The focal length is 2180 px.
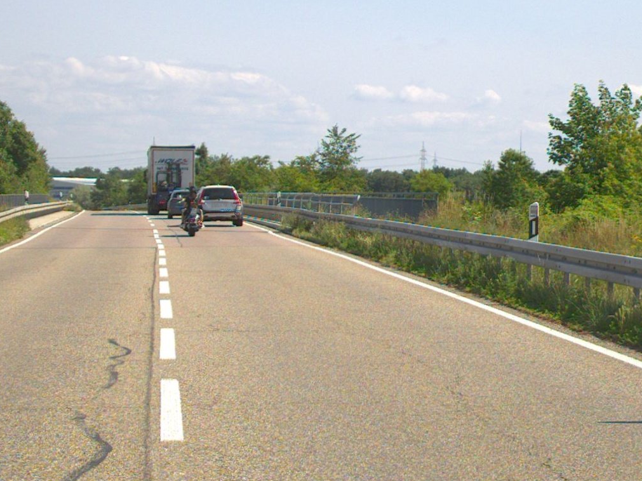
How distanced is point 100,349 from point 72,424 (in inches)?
243

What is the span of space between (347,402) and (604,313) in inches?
310

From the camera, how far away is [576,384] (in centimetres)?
1636

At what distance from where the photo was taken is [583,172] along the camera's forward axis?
56332 mm

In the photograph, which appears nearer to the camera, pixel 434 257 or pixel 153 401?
pixel 153 401

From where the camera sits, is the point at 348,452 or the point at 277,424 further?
the point at 277,424

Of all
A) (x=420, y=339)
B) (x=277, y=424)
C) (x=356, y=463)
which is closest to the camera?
(x=356, y=463)

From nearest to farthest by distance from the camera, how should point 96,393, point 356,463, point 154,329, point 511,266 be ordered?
point 356,463, point 96,393, point 154,329, point 511,266

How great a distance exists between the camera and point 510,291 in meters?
28.4

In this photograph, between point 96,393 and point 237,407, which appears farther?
point 96,393

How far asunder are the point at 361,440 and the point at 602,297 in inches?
430

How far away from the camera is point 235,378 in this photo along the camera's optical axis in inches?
671

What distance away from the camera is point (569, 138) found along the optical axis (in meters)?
58.5

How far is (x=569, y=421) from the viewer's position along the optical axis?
45.5 ft

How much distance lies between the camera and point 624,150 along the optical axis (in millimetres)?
56977

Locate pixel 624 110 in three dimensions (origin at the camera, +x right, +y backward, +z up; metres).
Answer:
(8.23, -58.75, 3.51)

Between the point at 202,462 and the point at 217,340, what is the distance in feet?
29.8

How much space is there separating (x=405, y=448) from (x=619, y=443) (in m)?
1.27

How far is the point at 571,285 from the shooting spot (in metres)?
25.9

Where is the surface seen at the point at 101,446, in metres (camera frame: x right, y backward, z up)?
(-1.27, -12.65, -1.18)

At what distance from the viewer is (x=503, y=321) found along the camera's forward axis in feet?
78.1

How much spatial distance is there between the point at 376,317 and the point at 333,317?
53 cm

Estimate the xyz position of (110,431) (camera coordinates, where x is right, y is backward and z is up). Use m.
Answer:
(-1.29, -13.41, -1.16)
